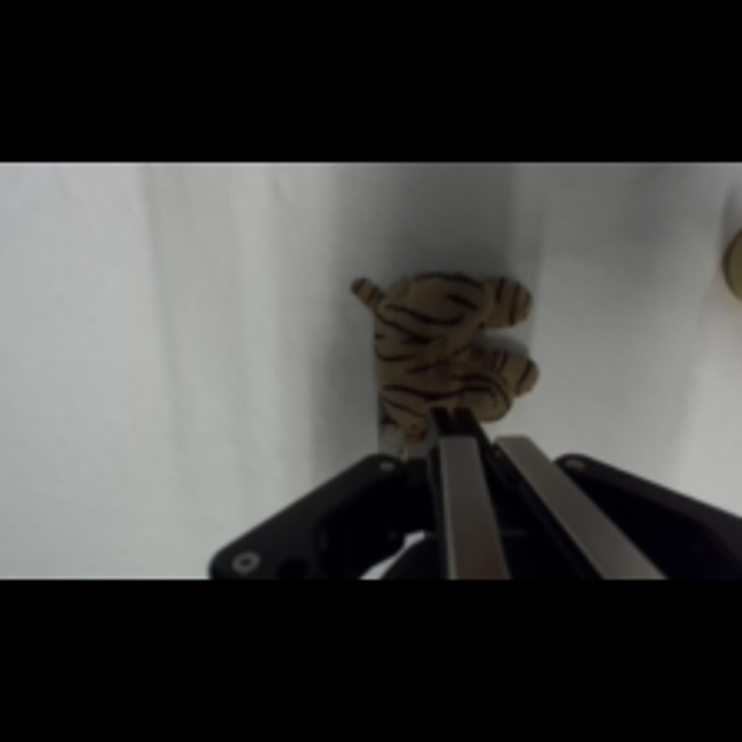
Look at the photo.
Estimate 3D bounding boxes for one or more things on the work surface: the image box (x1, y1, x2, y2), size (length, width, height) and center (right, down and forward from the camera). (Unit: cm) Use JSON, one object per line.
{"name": "brown striped plush tiger", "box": [351, 275, 540, 444], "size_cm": [9.7, 8.5, 6.2], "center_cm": [4.5, -1.6, 22.7]}

